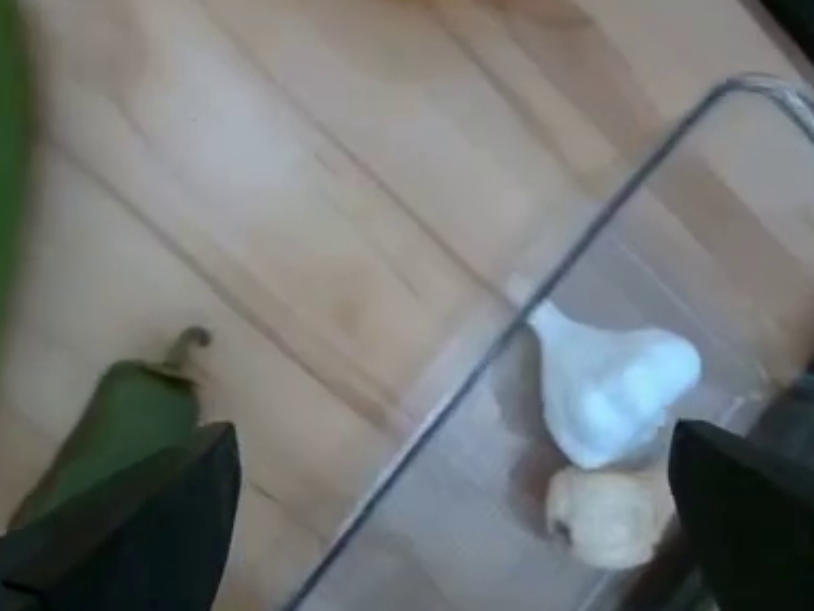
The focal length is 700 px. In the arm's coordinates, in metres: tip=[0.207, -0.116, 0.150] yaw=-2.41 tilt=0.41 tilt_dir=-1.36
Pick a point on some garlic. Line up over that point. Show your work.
Garlic: pixel (620, 376)
Going straight down, the gripper lands at: (334, 382)
Gap right in the picture ≈ 0.091 m
Gap up in the picture ≈ 0.004 m
Picture right, in the arm's axes = (cos(yaw), sin(yaw)) = (cos(-2.41), sin(-2.41)) = (-0.744, -0.668)
Picture up, in the arm's axes = (-sin(yaw), cos(yaw)) = (0.668, -0.744)
Move = gap right × picture right + gap up × picture up = 0.091 × (-0.744, -0.668) + 0.004 × (0.668, -0.744) = (-0.065, -0.064) m
New position = tip + move = (0.207, -0.116) + (-0.065, -0.064) = (0.142, -0.180) m
Distance to move = √((-0.065)² + (-0.064)²) = 0.091 m
Already lined up (within 0.02 m)? 0.091 ≥ 0.02, so no
